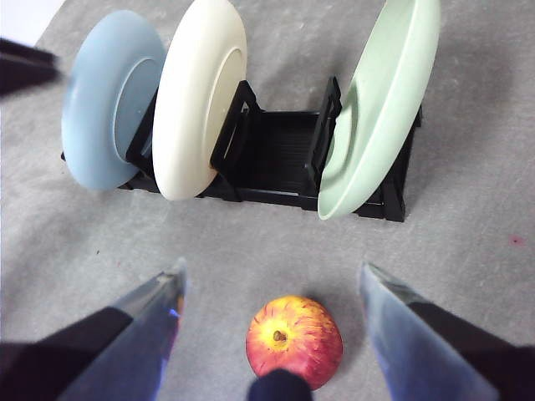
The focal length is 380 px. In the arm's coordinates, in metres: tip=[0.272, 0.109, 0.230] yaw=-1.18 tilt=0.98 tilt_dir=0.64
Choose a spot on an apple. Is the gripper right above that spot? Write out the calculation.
Apple: pixel (294, 337)
Going straight down, the gripper lands at: (363, 367)
Offset right in the image ≈ -0.037 m
Offset up in the image ≈ 0.012 m
Image right, in the arm's axes = (cos(yaw), sin(yaw)) = (cos(-1.18), sin(-1.18)) = (0.381, -0.925)
Image up, in the arm's axes = (-sin(yaw), cos(yaw)) = (0.925, 0.381)
Move = offset right * image right + offset up * image up = -0.037 * (0.381, -0.925) + 0.012 * (0.925, 0.381) = (-0.003, 0.039) m
Goal = tip + move = (0.272, 0.109) + (-0.003, 0.039) = (0.269, 0.148) m
Length of the move = sqrt((-0.003)^2 + 0.039^2) = 0.039 m
Lined up (within 0.02 m)? 0.039 >= 0.02, so no
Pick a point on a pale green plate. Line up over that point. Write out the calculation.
Pale green plate: pixel (389, 83)
Going straight down, the gripper lands at: (363, 367)
Offset right in the image ≈ 0.054 m
Offset up in the image ≈ 0.121 m
Image right, in the arm's axes = (cos(yaw), sin(yaw)) = (cos(-1.18), sin(-1.18)) = (0.381, -0.925)
Image up, in the arm's axes = (-sin(yaw), cos(yaw)) = (0.925, 0.381)
Move = offset right * image right + offset up * image up = 0.054 * (0.381, -0.925) + 0.121 * (0.925, 0.381) = (0.132, -0.004) m
Goal = tip + move = (0.272, 0.109) + (0.132, -0.004) = (0.404, 0.105) m
Length of the move = sqrt(0.132^2 + (-0.004)^2) = 0.132 m
Lined up before the move (within 0.02 m)? 0.132 >= 0.02, so no
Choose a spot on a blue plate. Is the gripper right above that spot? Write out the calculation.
Blue plate: pixel (118, 67)
Going straight down, the gripper lands at: (363, 367)
Offset right in the image ≈ -0.178 m
Offset up in the image ≈ 0.246 m
Image right, in the arm's axes = (cos(yaw), sin(yaw)) = (cos(-1.18), sin(-1.18)) = (0.381, -0.925)
Image up, in the arm's axes = (-sin(yaw), cos(yaw)) = (0.925, 0.381)
Move = offset right * image right + offset up * image up = -0.178 * (0.381, -0.925) + 0.246 * (0.925, 0.381) = (0.160, 0.258) m
Goal = tip + move = (0.272, 0.109) + (0.160, 0.258) = (0.432, 0.367) m
Length of the move = sqrt(0.160^2 + 0.258^2) = 0.304 m
Lined up (within 0.02 m)? 0.304 >= 0.02, so no
